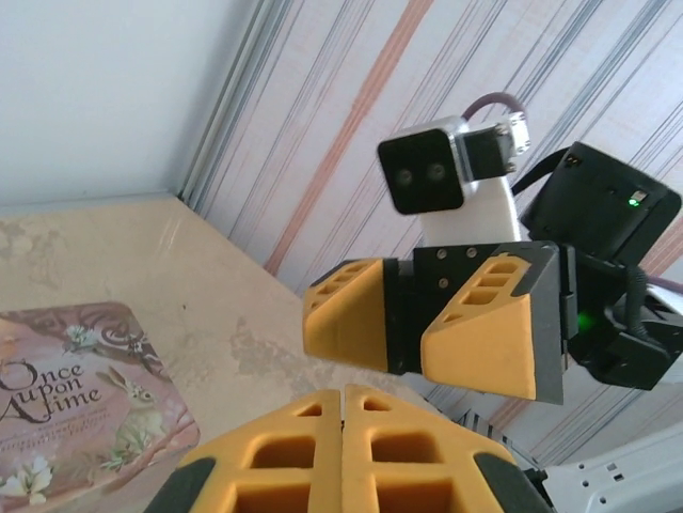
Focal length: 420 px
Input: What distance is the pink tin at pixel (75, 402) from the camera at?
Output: 32.2cm
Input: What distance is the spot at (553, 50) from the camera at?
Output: 61.4cm
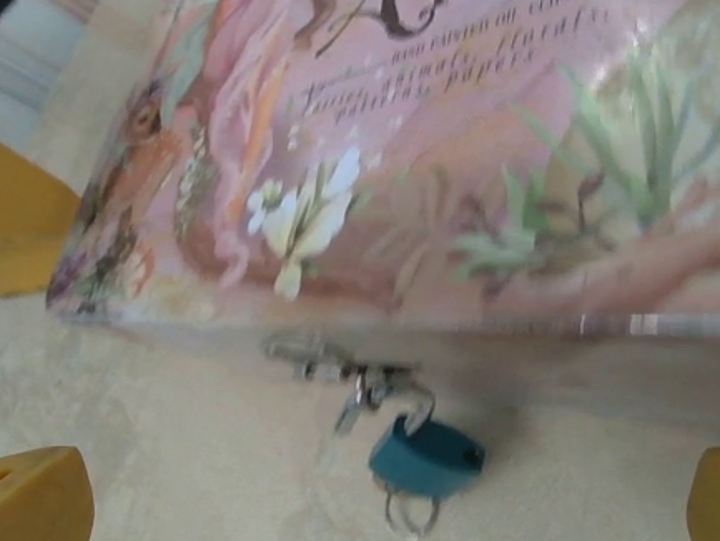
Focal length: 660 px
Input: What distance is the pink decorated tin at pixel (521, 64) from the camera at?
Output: 10.7cm
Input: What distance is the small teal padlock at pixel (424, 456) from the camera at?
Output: 16.5cm
